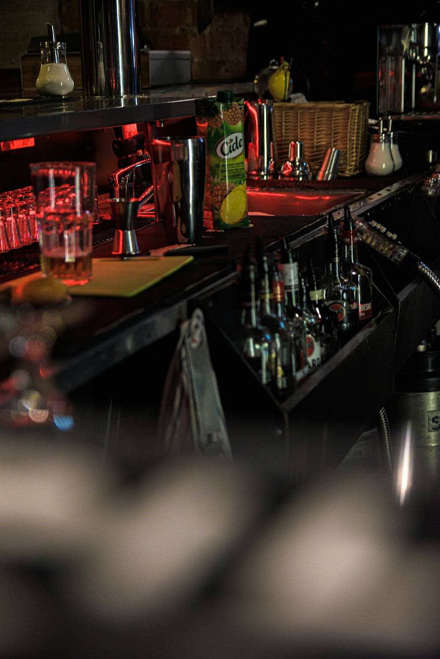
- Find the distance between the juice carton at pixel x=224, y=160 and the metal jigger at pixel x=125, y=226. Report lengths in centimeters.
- 29.0cm.
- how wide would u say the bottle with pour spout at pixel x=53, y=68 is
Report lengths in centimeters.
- 6.3cm.
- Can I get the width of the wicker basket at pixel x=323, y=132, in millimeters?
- 267mm.
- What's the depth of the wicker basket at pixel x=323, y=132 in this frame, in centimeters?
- 321.0cm.
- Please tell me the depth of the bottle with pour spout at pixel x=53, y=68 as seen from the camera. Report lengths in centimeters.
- 255.7cm.
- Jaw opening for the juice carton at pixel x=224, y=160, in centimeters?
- 6.9cm.
